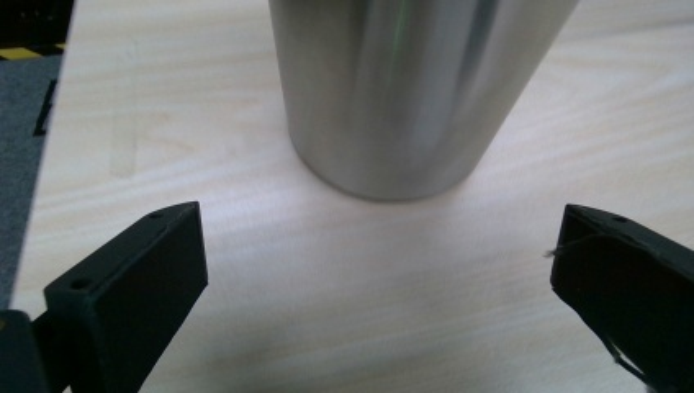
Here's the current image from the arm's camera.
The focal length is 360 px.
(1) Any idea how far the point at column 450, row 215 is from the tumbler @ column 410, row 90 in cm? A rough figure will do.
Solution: 6
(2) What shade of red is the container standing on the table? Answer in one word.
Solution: Silver
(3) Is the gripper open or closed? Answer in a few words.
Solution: It is open
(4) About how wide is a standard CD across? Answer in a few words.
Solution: About 12 centimetres
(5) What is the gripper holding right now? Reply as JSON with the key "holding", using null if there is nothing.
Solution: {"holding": null}
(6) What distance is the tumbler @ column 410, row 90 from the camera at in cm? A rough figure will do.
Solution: 9
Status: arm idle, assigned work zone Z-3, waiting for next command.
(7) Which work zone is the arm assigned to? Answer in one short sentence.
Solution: The arm is assigned to work zone Z-3.
